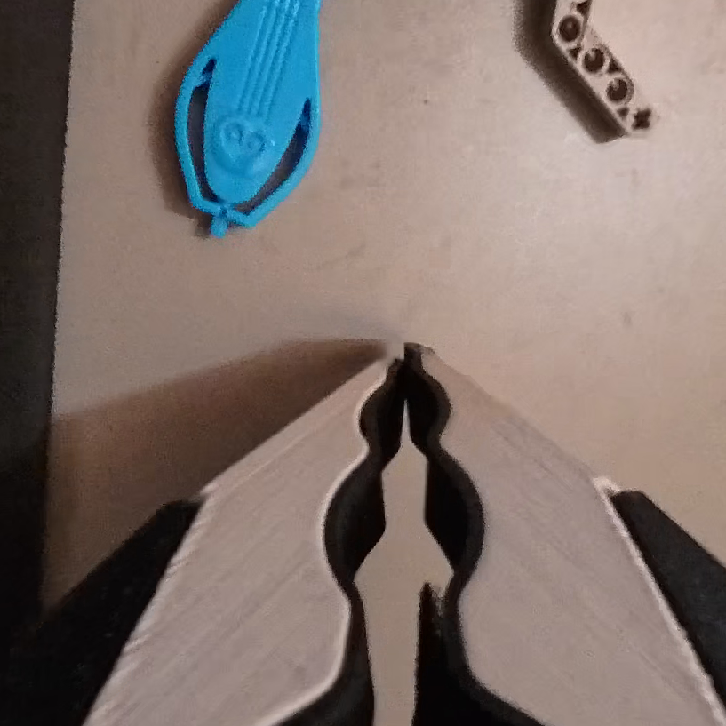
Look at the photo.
quick check: the beam @ (595, 44) or the spot at pixel (570, 496) closer to cam?
Answer: the spot at pixel (570, 496)
Between the spot at pixel (559, 278) and the spot at pixel (185, 672), which is further from where the shot was taken?
Answer: the spot at pixel (559, 278)
the depth at the spot at pixel (610, 222)? No need to be exact.
Answer: 0.17 m
quick q: the spot at pixel (211, 45) under 0.3 m from the cam? Answer yes or no.
Answer: yes
how far away is the spot at pixel (54, 330) from the camera in this shot
No need to be exact.
Answer: 0.15 m
What's the spatial distance between the spot at pixel (211, 45) and the beam @ (595, 44)? No need to be exact.
Answer: 0.08 m
how far is the spot at pixel (570, 496) from the spot at pixel (610, 222) in real life
No need to be exact.
Answer: 0.09 m
